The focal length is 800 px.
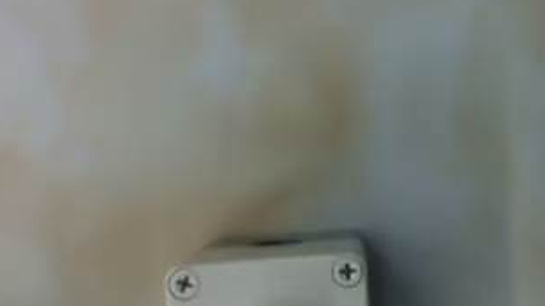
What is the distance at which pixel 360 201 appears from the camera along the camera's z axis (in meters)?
0.375

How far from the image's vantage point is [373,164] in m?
0.375

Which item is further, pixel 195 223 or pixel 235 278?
pixel 195 223

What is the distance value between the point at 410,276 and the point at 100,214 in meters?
0.147

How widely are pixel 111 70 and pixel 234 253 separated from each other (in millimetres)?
116

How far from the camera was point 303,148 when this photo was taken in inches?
14.88

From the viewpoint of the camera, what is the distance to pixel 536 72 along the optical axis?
36.8cm

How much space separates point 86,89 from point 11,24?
1.82 inches

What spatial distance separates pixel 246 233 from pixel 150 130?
0.066 m

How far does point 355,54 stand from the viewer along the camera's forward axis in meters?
0.376

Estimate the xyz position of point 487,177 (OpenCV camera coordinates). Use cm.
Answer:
(10.0, 1.1, 36.9)

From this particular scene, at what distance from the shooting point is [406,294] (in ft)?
1.222

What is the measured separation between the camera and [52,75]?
0.389m

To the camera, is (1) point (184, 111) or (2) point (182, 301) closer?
(2) point (182, 301)

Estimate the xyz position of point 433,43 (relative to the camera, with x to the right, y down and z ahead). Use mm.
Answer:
(76, -52, 372)

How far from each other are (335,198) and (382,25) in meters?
0.084

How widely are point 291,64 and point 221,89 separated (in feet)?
0.113

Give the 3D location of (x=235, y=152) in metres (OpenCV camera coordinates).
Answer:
(-0.017, 0.000, 0.381)

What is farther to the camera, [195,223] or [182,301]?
[195,223]

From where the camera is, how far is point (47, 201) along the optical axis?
389mm

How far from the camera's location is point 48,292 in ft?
1.275
